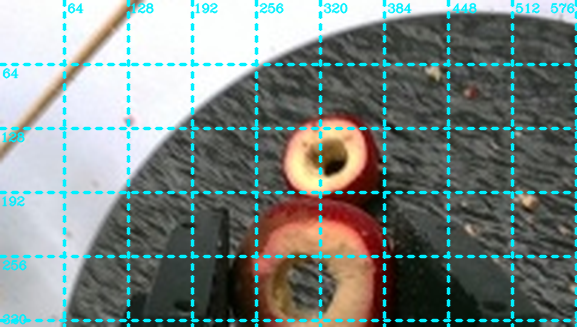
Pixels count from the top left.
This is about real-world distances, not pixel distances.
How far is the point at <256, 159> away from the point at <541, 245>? About 9.5 cm, straight-line.
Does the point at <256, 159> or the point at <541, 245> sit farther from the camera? The point at <256, 159> is farther.
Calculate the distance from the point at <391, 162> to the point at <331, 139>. Roughly 2.3 cm.
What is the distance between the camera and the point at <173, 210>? About 21.5 cm from the camera.
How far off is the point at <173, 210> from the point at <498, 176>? Best guess: 10.6 cm.
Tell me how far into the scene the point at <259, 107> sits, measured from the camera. Close to 22.2 cm.
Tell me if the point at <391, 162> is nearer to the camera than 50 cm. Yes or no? yes
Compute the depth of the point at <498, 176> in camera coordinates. Roughly 18.5 cm from the viewpoint.
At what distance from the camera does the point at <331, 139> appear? Around 19.0 cm.
